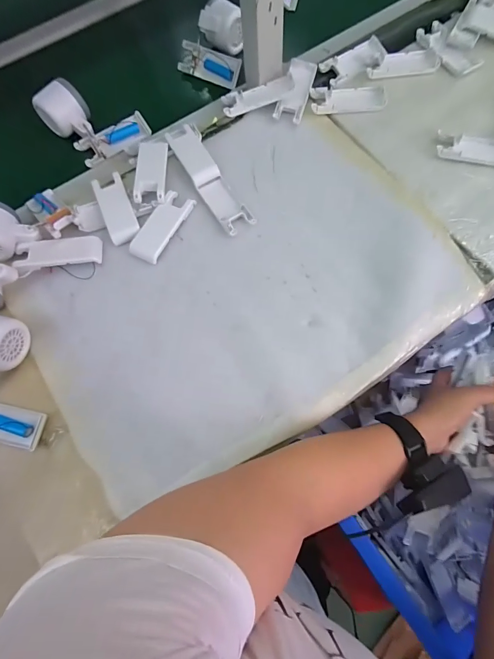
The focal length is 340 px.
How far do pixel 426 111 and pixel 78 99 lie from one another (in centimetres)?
47.6

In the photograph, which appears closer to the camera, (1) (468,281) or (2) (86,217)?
(1) (468,281)

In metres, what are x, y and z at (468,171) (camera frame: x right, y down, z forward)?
(0.280, -0.200, 0.435)

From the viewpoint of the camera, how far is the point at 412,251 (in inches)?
15.63

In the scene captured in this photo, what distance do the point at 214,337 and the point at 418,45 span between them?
1.713ft

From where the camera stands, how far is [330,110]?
479 mm

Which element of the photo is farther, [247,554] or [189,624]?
[247,554]

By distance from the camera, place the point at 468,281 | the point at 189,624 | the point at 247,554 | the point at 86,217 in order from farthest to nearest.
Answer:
the point at 86,217
the point at 468,281
the point at 247,554
the point at 189,624

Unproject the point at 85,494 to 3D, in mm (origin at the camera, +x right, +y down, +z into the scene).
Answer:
(-163, 167, 348)

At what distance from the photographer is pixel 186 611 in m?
0.148

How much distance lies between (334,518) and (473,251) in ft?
1.122

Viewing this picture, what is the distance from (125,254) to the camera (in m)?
0.437

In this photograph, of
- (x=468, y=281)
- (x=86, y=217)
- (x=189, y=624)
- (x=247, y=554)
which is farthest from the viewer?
(x=86, y=217)

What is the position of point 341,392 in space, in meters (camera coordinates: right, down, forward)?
(0.102, 0.068, 0.370)

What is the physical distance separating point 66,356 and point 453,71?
2.108 feet

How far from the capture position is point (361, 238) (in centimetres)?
41.0

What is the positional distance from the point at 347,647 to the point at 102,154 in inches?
23.30

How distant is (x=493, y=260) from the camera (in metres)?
0.405

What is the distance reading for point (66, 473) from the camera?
0.360 metres

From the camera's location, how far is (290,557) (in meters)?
0.264

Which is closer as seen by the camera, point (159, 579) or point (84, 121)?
point (159, 579)

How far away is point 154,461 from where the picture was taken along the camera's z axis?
1.157ft

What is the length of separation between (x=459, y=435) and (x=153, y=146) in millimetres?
527
